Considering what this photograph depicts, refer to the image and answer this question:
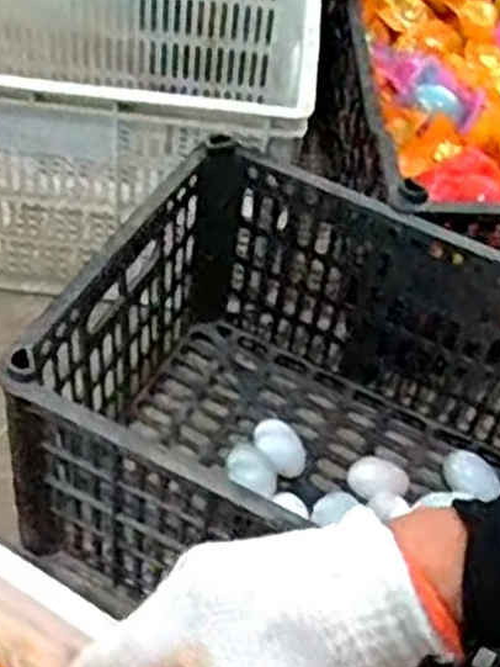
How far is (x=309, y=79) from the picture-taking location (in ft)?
2.821

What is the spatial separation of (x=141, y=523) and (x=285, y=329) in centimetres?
30.1

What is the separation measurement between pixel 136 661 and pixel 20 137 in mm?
604

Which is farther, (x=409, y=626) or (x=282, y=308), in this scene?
(x=282, y=308)

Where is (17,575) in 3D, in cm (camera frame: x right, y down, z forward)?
(-12.5, 13.0, 52.7)

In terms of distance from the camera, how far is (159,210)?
2.577 feet

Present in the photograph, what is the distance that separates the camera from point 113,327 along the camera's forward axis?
790mm

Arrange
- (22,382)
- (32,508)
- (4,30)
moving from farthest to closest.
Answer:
(4,30), (32,508), (22,382)

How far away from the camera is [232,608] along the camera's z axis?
347 millimetres

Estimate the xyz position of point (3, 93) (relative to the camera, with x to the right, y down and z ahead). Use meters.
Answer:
(-0.208, -0.202, 0.819)

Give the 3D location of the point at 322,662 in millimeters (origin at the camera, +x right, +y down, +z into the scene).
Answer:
(24, 111, 336)

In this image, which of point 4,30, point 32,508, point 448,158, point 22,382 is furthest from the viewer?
point 4,30

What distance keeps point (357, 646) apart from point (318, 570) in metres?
0.029

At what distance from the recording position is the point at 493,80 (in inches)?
37.91

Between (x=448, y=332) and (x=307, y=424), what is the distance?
0.533ft

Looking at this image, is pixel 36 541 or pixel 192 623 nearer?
pixel 192 623

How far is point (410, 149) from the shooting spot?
0.916 meters

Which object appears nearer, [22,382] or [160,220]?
[22,382]

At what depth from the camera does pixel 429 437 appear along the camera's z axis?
0.929 meters

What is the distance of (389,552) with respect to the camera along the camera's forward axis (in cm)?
34.9

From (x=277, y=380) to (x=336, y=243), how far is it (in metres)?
0.165

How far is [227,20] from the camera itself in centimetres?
108.8

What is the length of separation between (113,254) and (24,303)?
28.0 cm
